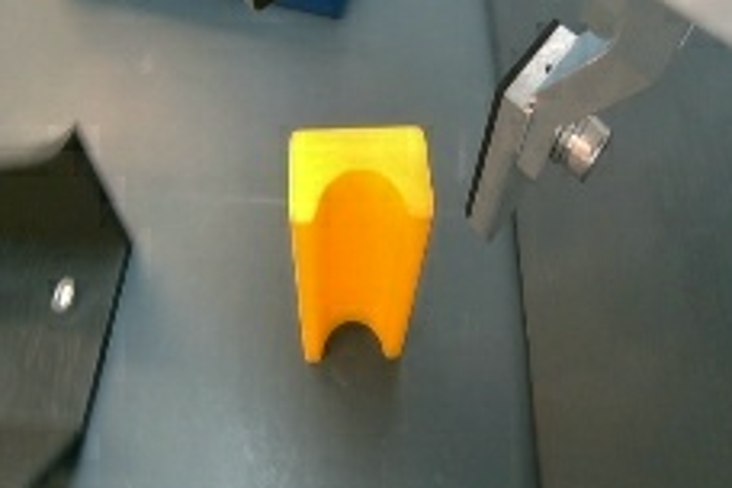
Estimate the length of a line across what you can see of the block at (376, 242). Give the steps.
Physical size: about 4.5 cm
Opposite edges: (294, 246), (426, 241)
Apparent size = sqrt((426 - 294)^2 + (246 - 241)^2) = 132 px
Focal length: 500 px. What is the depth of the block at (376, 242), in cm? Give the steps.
Depth = focal length * physical size / apparent size = 500 * 4.5 / 132 = 17.0 cm
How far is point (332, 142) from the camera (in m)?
0.177
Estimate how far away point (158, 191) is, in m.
0.286
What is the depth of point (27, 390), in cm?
22.9
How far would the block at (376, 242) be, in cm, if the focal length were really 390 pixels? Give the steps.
Depth = focal length * physical size / apparent size = 390 * 4.5 / 132 = 13.3 cm
